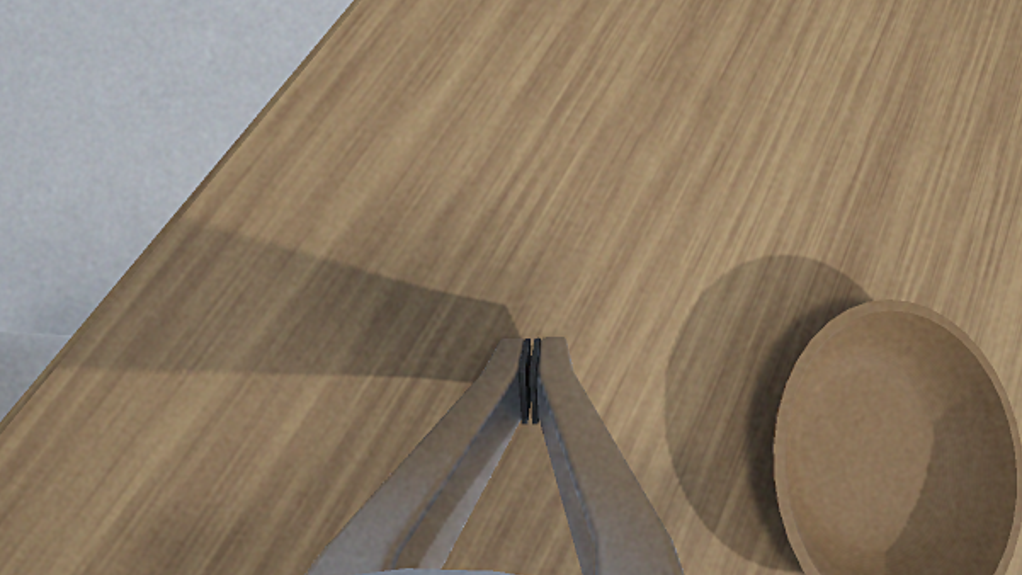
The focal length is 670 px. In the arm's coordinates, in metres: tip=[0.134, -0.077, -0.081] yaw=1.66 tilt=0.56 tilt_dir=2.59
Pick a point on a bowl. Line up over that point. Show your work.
Bowl: pixel (898, 460)
Where the gripper would land: (527, 362)
Offset right in the picture ~ 0.108 m
Offset up in the picture ~ -0.033 m
Picture right, in the arm's axes = (cos(yaw), sin(yaw)) = (cos(1.66), sin(1.66)) = (-0.089, 0.996)
Picture up, in the arm's axes = (-sin(yaw), cos(yaw)) = (-0.996, -0.089)
Move = offset right * picture right + offset up * picture up = 0.108 * (-0.089, 0.996) + (-0.033) * (-0.996, -0.089) = (0.023, 0.111) m
Goal = tip + move = (0.134, -0.077) + (0.023, 0.111) = (0.157, 0.034) m
Length of the move = sqrt(0.023**2 + 0.111**2) = 0.113 m
Lined up already (within 0.02 m)? 0.113 >= 0.02, so no
